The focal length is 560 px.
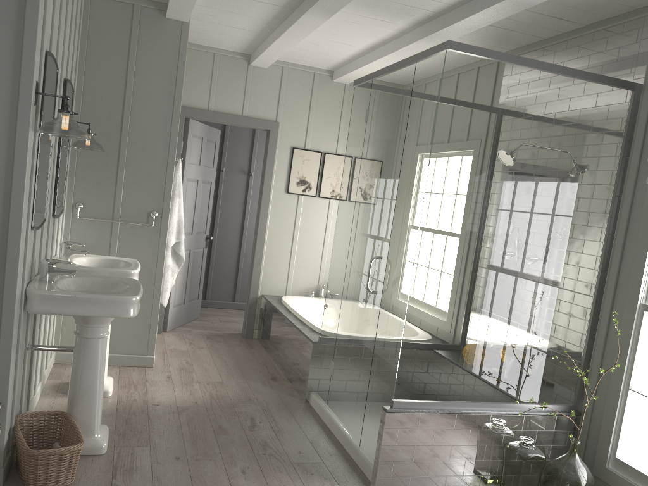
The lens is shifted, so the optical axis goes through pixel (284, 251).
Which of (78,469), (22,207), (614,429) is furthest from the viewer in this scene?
(614,429)

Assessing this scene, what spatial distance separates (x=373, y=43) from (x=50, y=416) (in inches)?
139

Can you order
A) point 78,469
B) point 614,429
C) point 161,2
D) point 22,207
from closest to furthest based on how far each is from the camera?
point 22,207, point 78,469, point 614,429, point 161,2

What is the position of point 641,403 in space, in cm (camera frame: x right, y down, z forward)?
(186, 79, 291)

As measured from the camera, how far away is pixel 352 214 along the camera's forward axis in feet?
12.3

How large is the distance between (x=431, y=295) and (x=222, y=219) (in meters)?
4.22

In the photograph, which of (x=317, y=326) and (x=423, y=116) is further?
(x=317, y=326)

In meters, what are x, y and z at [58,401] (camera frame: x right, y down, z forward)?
(-1.46, 0.96, 3.60)

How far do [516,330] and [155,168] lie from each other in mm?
2784

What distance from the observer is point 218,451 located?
3.20 m

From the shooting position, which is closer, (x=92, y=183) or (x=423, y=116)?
(x=423, y=116)

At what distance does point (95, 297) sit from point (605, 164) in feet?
9.32

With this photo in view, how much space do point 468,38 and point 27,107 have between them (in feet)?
10.1

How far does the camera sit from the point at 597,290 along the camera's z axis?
3.21 metres

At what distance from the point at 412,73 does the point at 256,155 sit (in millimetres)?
3871

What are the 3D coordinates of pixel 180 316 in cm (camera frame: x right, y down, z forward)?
(-109, 67, 580)

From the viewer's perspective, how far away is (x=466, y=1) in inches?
132

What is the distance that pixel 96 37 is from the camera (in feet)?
13.3

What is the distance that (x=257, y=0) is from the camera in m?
3.81

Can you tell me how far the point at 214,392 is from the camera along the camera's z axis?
13.5 feet

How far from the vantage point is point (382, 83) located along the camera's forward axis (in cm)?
349

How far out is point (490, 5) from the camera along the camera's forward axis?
123 inches

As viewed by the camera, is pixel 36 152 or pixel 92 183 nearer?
pixel 36 152
